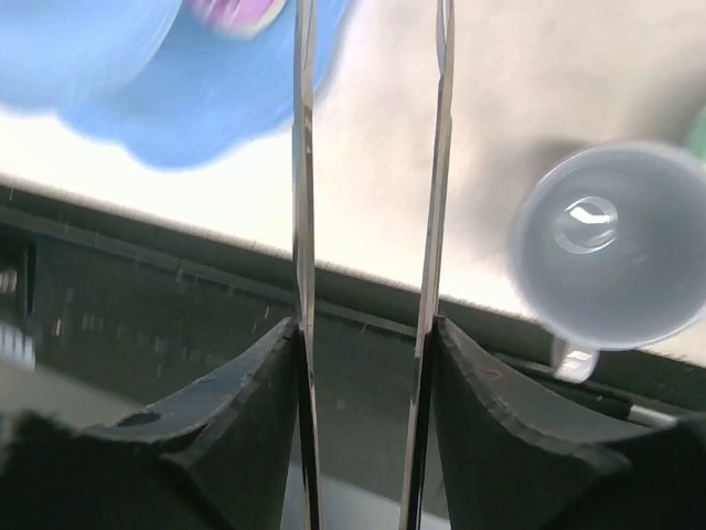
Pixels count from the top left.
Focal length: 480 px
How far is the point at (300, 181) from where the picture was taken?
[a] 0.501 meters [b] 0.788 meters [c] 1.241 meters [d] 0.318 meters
[d] 0.318 meters
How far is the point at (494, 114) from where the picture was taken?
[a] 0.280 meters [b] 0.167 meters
[a] 0.280 meters
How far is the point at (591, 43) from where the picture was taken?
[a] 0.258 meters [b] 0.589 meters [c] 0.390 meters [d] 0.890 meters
[a] 0.258 meters
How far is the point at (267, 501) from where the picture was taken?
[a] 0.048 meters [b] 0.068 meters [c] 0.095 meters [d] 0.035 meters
[c] 0.095 meters
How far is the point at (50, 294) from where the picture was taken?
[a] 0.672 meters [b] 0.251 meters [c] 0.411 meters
[c] 0.411 meters
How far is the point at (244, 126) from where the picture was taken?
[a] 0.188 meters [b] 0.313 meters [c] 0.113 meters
[b] 0.313 meters
